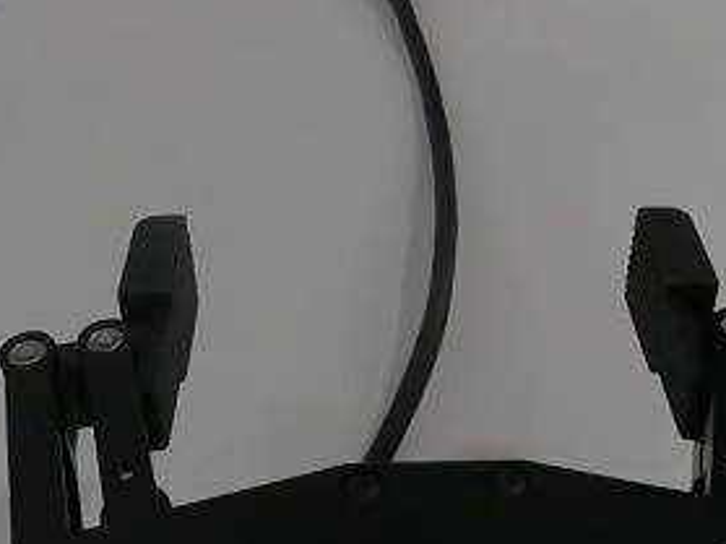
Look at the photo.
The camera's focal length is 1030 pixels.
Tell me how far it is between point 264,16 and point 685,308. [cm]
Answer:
Straight-line distance, point 264,16 to point 685,308: 15.9 cm.
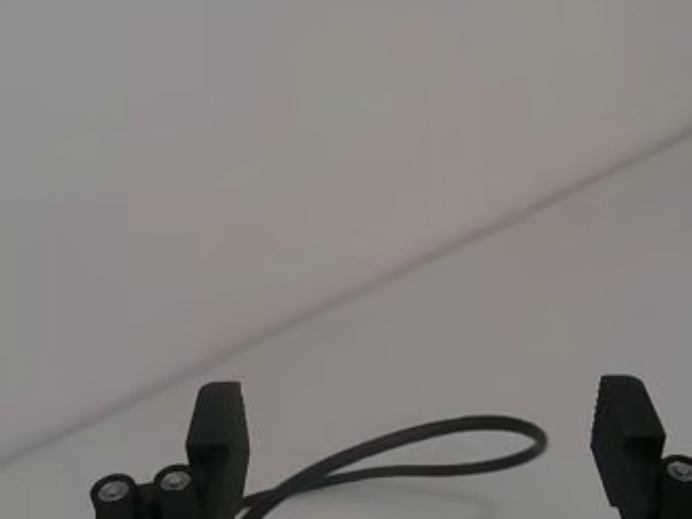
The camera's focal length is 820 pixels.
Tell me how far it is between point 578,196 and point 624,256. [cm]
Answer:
Straight-line distance, point 578,196 to point 624,256: 11.0 cm.
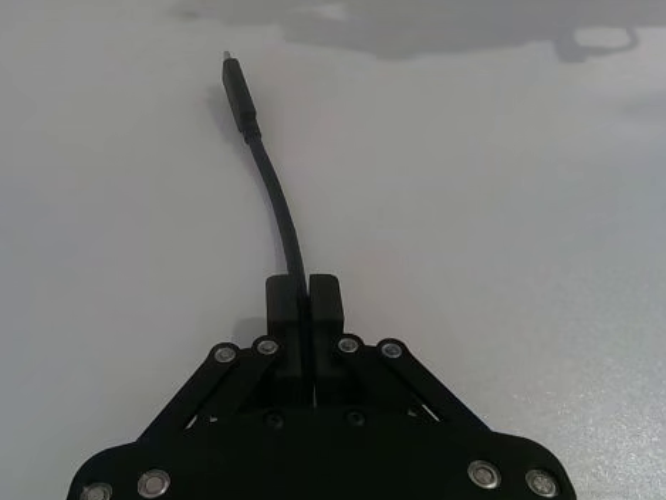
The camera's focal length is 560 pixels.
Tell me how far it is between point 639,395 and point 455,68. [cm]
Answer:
Straight-line distance, point 639,395 to point 455,68: 13.2 cm.
